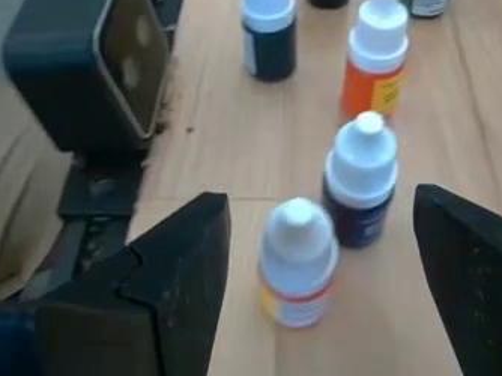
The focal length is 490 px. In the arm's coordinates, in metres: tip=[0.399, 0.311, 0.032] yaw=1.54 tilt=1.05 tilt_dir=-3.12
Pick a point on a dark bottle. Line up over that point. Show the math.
Dark bottle: pixel (362, 181)
Spot straight below the gripper: (326, 269)
Error right in the image: about 0.010 m
Error up in the image: about 0.007 m
Image right, in the arm's axes = (cos(yaw), sin(yaw)) = (cos(1.54), sin(1.54)) = (0.031, 1.000)
Image up, in the arm's axes = (-sin(yaw), cos(yaw)) = (-1.000, 0.031)
Move = error right * image right + error up * image up = 0.010 * (0.031, 1.000) + 0.007 * (-1.000, 0.031) = (-0.007, 0.010) m
Target = tip + move = (0.399, 0.311) + (-0.007, 0.010) = (0.392, 0.321) m
Distance to move = sqrt((-0.007)^2 + 0.010^2) = 0.012 m
Lined up to begin with (within 0.02 m)? 0.012 < 0.02, so yes
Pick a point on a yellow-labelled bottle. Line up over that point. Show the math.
Yellow-labelled bottle: pixel (298, 263)
Spot straight below the gripper: (326, 269)
Error right in the image: about -0.006 m
Error up in the image: about -0.013 m
Image right, in the arm's axes = (cos(yaw), sin(yaw)) = (cos(1.54), sin(1.54)) = (0.031, 1.000)
Image up, in the arm's axes = (-sin(yaw), cos(yaw)) = (-1.000, 0.031)
Move = error right * image right + error up * image up = -0.006 * (0.031, 1.000) + (-0.013) * (-1.000, 0.031) = (0.013, -0.006) m
Target = tip + move = (0.399, 0.311) + (0.013, -0.006) = (0.412, 0.305) m
Distance to move = sqrt(0.013^2 + (-0.006)^2) = 0.014 m
Lined up to begin with (within 0.02 m)? 0.014 < 0.02, so yes
